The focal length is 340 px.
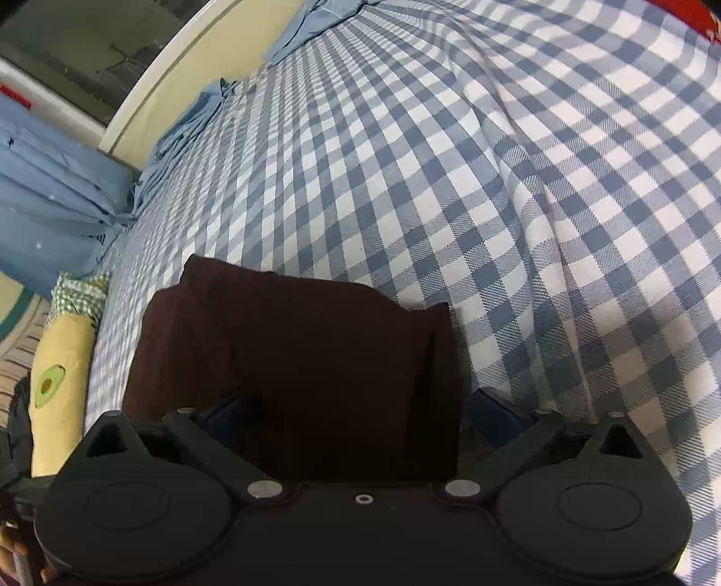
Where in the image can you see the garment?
[293,360]

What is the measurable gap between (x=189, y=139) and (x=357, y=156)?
0.863m

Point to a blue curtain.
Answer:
(49, 198)

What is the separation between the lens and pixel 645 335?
11.4 centimetres

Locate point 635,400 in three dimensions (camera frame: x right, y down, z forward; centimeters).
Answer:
(11.7, 3.9, 10.8)

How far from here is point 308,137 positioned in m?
0.355

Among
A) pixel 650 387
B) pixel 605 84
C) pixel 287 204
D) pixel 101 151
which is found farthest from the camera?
pixel 101 151

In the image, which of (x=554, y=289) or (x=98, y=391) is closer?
(x=554, y=289)

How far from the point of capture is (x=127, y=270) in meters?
0.719

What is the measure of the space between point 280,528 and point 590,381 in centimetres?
13.8

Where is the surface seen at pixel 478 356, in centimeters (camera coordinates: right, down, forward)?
(5.6, 2.2, 15.8)

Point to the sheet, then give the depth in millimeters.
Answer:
(540, 203), 151 millimeters

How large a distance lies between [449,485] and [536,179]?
0.540 feet

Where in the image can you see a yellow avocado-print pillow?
(59,392)

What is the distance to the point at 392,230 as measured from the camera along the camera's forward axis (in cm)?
22.5

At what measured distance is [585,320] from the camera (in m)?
0.134

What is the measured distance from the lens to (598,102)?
0.161 m

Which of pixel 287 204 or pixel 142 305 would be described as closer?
pixel 287 204

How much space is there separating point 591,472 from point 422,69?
1.233 feet

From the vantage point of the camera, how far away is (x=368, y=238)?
0.773ft

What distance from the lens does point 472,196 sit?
0.197 m
